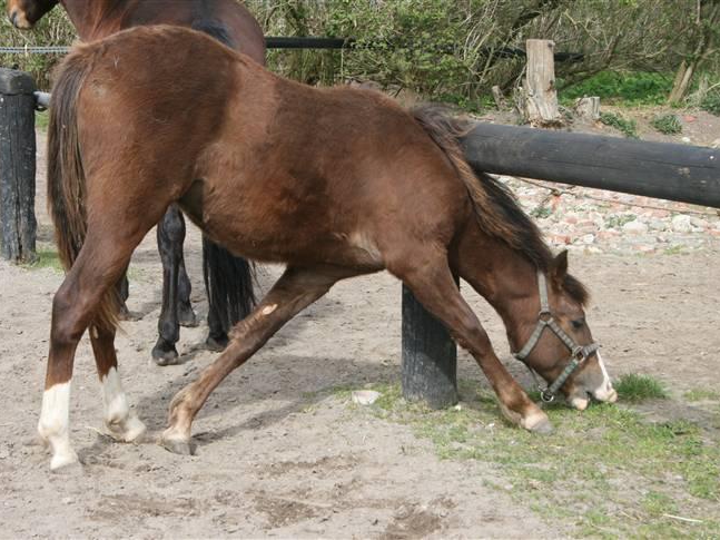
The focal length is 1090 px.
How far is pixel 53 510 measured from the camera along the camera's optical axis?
3.86 m

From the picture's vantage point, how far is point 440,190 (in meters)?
4.57

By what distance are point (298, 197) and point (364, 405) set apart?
1.12m

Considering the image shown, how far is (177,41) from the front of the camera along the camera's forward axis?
437 centimetres

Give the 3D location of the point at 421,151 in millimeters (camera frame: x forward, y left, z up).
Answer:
(4613, -260, 500)

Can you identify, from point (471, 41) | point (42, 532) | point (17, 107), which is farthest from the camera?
point (471, 41)

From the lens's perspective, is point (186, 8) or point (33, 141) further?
point (33, 141)

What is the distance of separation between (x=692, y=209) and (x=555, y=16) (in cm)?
583

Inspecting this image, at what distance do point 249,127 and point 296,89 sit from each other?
320mm

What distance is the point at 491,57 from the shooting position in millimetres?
13551

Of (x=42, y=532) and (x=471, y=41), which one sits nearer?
(x=42, y=532)

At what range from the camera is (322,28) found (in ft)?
45.4

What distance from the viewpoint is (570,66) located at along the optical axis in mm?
14417

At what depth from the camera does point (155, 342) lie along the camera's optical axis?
6.27m

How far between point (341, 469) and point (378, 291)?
3.10 m

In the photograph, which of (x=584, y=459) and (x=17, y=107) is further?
(x=17, y=107)

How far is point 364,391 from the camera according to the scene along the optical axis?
517 centimetres

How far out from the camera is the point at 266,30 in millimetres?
13932

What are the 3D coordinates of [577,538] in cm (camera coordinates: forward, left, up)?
(365, -73, -90)

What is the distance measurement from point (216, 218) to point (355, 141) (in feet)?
2.17

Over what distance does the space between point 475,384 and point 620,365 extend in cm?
86

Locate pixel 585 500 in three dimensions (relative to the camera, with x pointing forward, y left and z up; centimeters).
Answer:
(396, -82, -84)

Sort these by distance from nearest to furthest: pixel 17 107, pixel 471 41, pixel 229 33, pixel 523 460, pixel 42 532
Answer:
pixel 42 532
pixel 523 460
pixel 229 33
pixel 17 107
pixel 471 41
